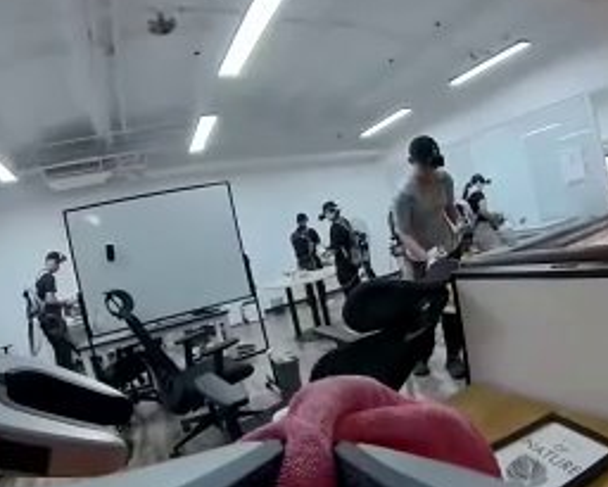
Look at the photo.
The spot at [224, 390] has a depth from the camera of 108.5 cm.
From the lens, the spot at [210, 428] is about 234.9 cm away.
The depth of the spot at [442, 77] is 568.2 cm.
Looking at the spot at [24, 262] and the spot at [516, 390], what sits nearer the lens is the spot at [516, 390].
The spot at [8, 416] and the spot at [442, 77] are 676.8 cm apart.
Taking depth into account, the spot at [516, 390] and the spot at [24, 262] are 597.1 cm apart.
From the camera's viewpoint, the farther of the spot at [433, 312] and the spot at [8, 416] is the spot at [433, 312].
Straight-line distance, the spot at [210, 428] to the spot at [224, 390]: 158.5 cm.
